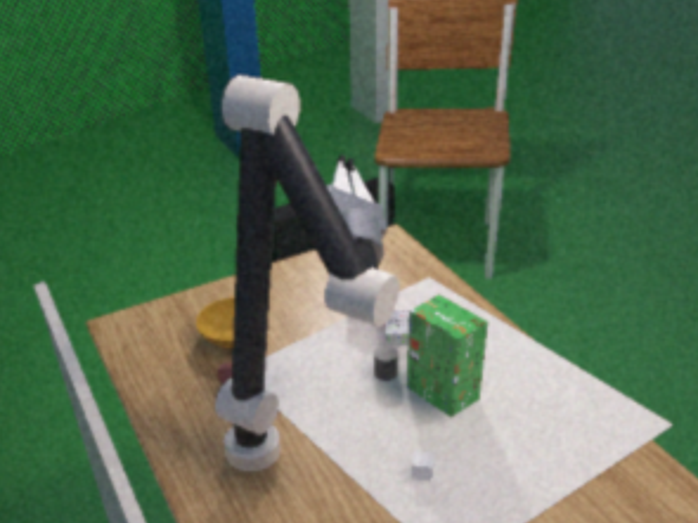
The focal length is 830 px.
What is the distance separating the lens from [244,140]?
103.5 centimetres

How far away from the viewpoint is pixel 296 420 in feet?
4.276

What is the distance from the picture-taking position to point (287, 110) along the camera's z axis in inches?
40.50

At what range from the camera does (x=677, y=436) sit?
94.38 inches

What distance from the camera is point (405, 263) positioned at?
1.683 meters

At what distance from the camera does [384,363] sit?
1.360 meters

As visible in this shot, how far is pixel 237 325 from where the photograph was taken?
44.28 inches
